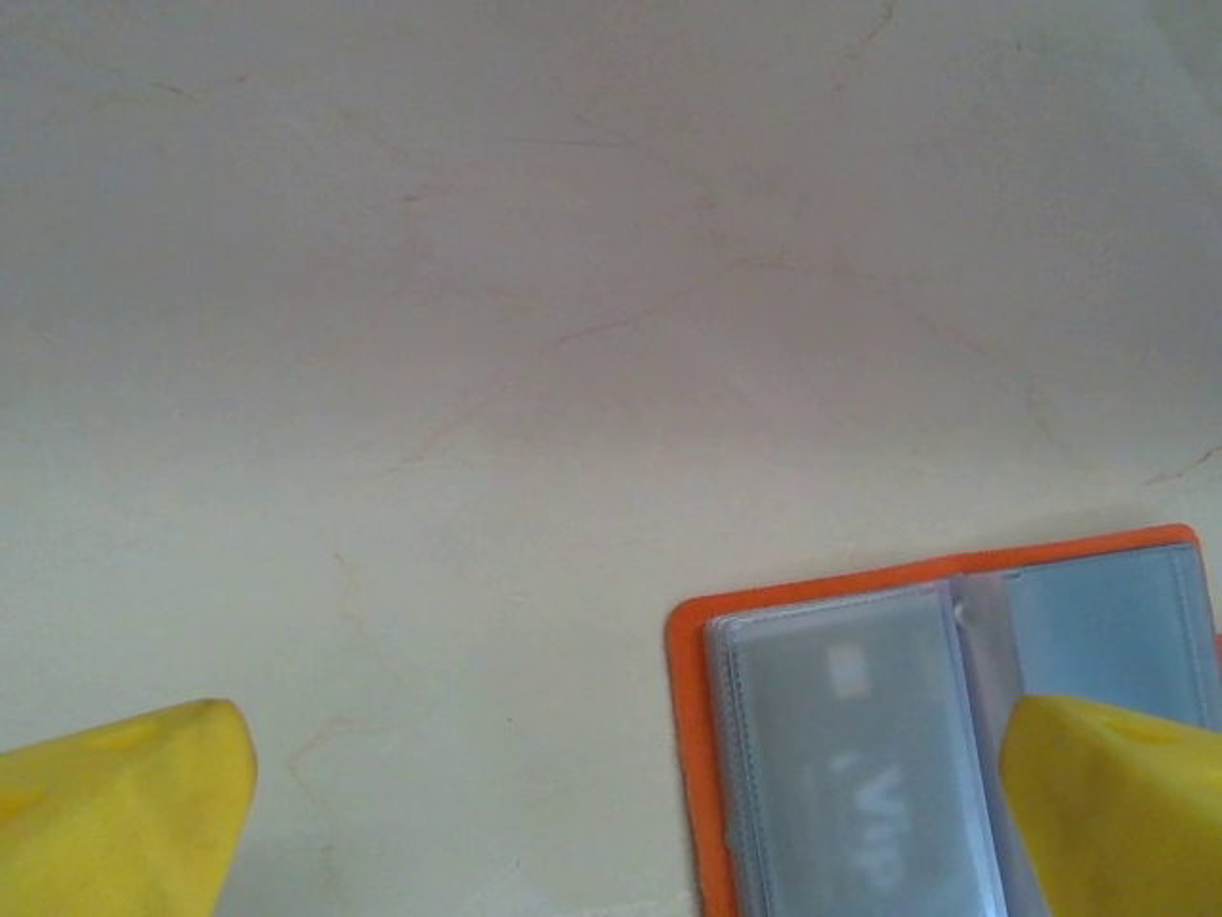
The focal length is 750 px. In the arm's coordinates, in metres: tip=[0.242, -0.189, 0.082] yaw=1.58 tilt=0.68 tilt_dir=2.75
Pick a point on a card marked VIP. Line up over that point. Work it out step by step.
Card marked VIP: pixel (860, 784)
Going straight down, the gripper lands at: (530, 677)
Error right in the image ≈ 0.070 m
Error up in the image ≈ -0.025 m
Image right, in the arm's axes = (cos(yaw), sin(yaw)) = (cos(1.58), sin(1.58)) = (-0.009, 1.000)
Image up, in the arm's axes = (-sin(yaw), cos(yaw)) = (-1.000, -0.009)
Move = error right * image right + error up * image up = 0.070 * (-0.009, 1.000) + (-0.025) * (-1.000, -0.009) = (0.024, 0.070) m
Goal = tip + move = (0.242, -0.189) + (0.024, 0.070) = (0.266, -0.119) m
Distance to move = sqrt(0.024^2 + 0.070^2) = 0.074 m
Lined up to begin with (within 0.02 m)? 0.074 >= 0.02, so no
